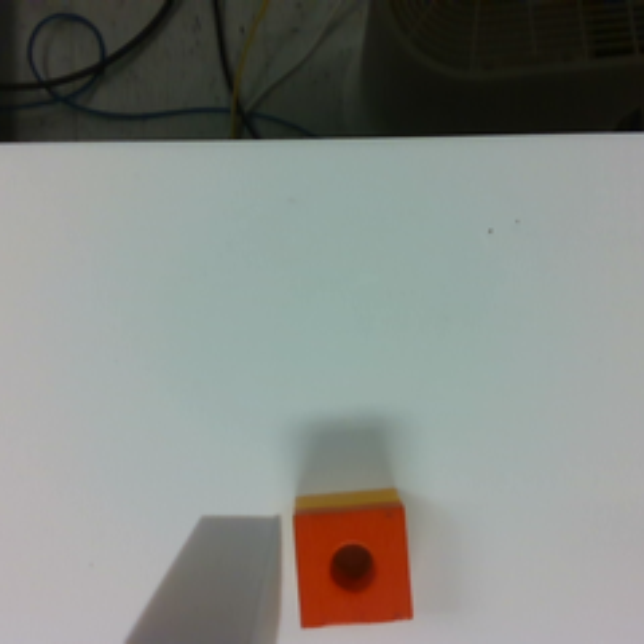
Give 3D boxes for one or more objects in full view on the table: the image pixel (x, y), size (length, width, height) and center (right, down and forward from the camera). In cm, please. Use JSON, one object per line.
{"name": "orange block", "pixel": [350, 548], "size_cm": [4.3, 3.9, 2.7], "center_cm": [1.1, 8.6, 30.6]}

